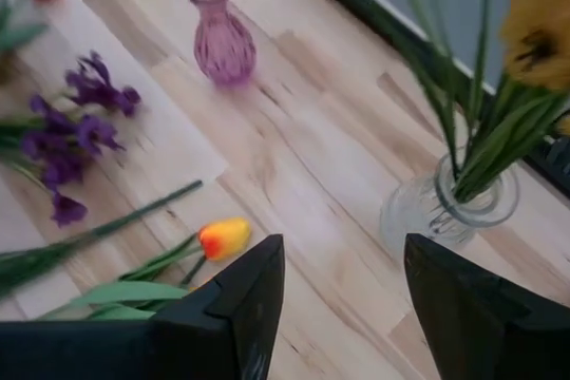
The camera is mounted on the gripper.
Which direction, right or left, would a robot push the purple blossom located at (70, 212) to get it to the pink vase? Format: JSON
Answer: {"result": "right"}
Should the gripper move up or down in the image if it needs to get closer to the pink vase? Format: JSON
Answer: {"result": "up"}
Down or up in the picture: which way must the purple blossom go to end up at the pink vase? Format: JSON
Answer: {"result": "up"}
